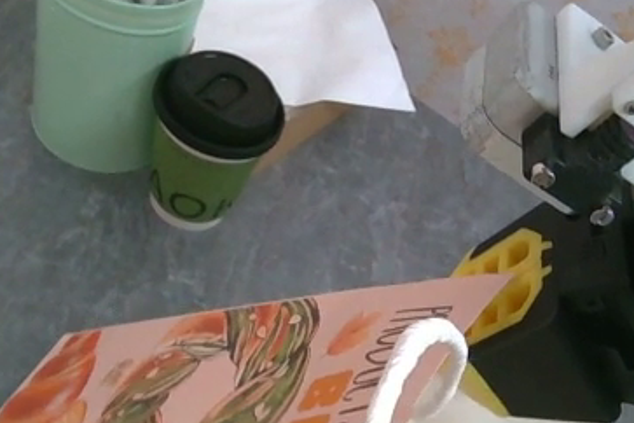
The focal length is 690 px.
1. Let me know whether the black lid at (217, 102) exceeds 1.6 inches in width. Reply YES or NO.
YES.
